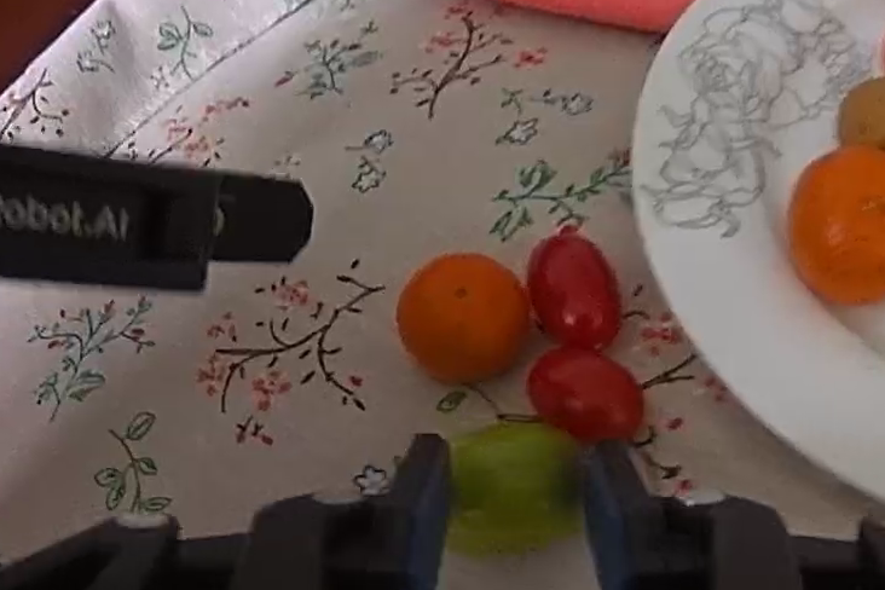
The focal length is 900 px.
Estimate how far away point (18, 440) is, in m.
0.24
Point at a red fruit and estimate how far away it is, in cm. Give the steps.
Pixel: (568, 276)
Edge pixels: (530, 302), (617, 282)
Size in the image = sqrt((617 - 530)^2 + (302 - 282)^2) = 89 px
Real size: about 2.1 cm
Distance from the camera = focal length * real size / size in the image = 900 * 2.1 / 89 = 21.2 cm
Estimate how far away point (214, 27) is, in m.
0.35
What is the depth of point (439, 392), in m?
0.21
